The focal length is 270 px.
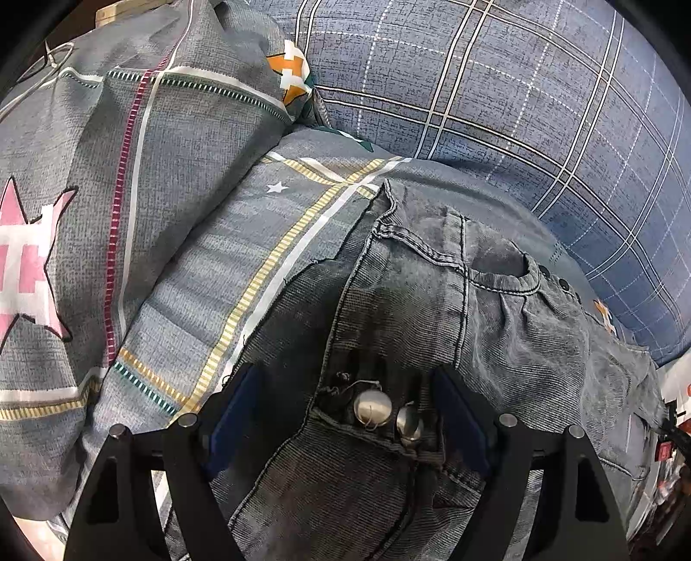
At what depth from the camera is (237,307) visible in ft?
0.47

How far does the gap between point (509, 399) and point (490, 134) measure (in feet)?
0.79

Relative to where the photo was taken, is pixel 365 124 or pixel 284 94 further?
pixel 365 124

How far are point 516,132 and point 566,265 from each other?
0.17 meters

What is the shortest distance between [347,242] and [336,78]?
0.618 ft

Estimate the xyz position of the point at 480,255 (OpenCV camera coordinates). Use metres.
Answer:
(0.096, -0.028, 0.168)

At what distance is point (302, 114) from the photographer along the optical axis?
0.780 ft

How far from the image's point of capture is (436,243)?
16.1 centimetres

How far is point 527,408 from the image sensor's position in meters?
0.10

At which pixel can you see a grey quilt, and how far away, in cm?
(242, 268), 15.6 cm

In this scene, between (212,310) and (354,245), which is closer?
(212,310)

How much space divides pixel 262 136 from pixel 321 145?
0.193 feet

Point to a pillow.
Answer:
(87, 194)

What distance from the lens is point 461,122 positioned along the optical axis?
0.20 metres

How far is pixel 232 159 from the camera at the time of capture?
15.8cm

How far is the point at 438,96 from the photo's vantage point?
0.19 m

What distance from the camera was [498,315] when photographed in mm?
142

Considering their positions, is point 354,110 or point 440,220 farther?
point 354,110

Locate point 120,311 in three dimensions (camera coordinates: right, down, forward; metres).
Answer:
(-0.125, 0.009, 0.109)
